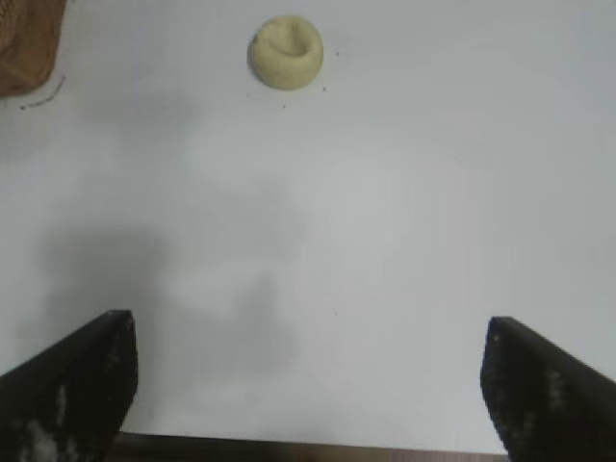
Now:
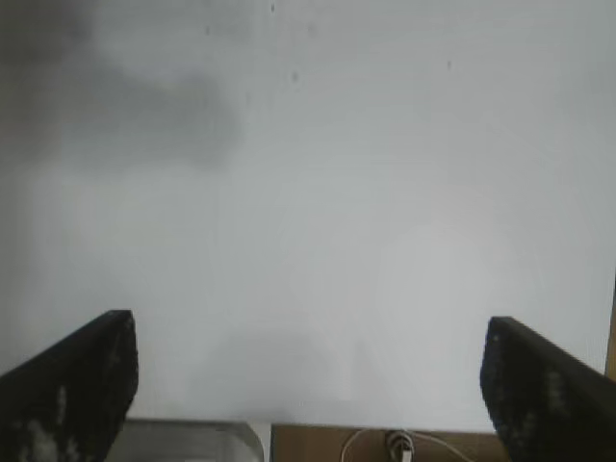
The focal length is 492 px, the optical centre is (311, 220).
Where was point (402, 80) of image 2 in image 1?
[420, 66]
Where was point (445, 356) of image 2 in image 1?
hidden
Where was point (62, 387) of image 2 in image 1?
on the gripper
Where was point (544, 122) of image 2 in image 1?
[560, 91]
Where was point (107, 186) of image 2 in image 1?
[152, 165]
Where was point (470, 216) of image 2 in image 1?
[502, 177]
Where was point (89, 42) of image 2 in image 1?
[149, 55]
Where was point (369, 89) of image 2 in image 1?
[390, 74]
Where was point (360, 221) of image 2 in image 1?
[391, 187]
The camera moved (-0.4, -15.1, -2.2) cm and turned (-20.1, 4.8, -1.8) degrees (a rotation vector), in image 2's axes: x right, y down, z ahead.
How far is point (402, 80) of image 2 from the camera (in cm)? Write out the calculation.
Same point in image 1: (420, 66)
Lens distortion: small
Corrected for the turn = (420, 66) rotated by (20.1, -4.8, 1.8) degrees = (403, -148)
Parallax in y = -148 − 80 = -228 px
Pixels from centre = -148 − 220 = -368 px
Depth = (focal length × move down − pixels from centre × move ahead) ÷ parallax = (492 × (-15.1) − (-368) × (-2.2)) ÷ (-228) = (-7429.2 − 809.6) ÷ (-228) = -8238.8 ÷ (-228) = 36.1 cm
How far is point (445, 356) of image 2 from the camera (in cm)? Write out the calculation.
Same point in image 1: hidden, so can't triangulate
Depth ≈ 37.6 cm
